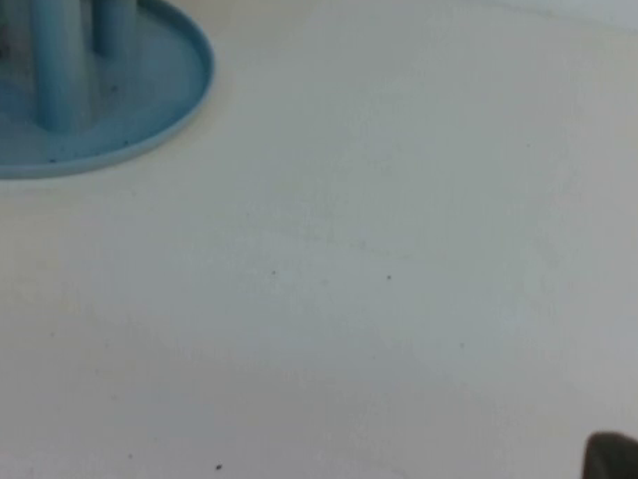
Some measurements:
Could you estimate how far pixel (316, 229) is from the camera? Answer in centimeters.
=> 34.0 centimeters
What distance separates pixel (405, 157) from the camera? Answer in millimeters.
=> 388 millimeters
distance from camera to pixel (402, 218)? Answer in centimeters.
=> 35.6 centimeters
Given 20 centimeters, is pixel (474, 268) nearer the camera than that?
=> no
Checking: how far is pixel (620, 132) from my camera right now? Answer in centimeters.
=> 44.2 centimeters
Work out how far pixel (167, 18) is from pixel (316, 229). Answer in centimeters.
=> 17.7 centimeters
